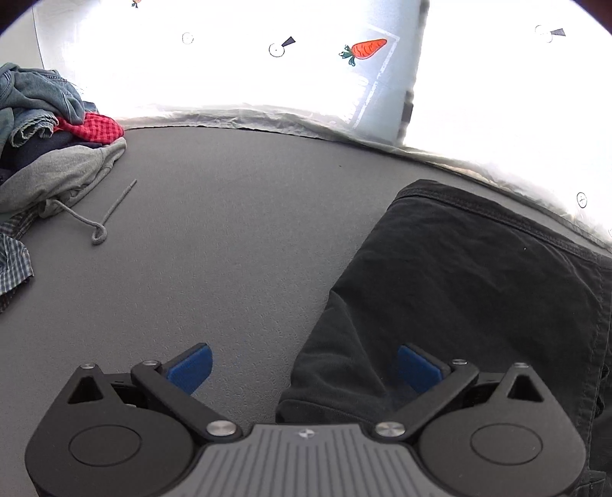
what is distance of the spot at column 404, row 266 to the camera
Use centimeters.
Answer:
From the viewpoint of this photo, the spot at column 404, row 266 is 22.7 centimeters away.
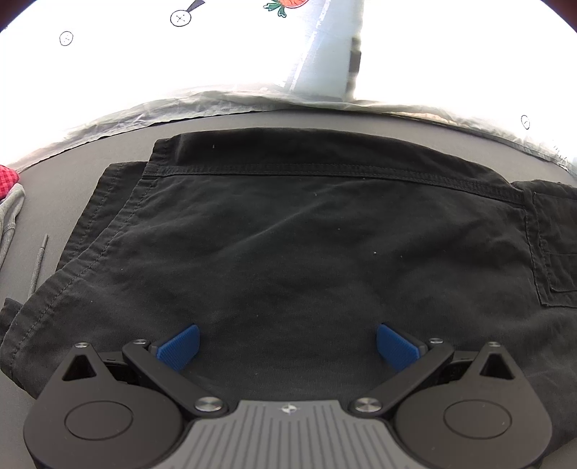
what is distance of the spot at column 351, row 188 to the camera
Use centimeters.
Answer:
From the viewpoint of this photo, the spot at column 351, row 188 is 19.9 centimeters away.
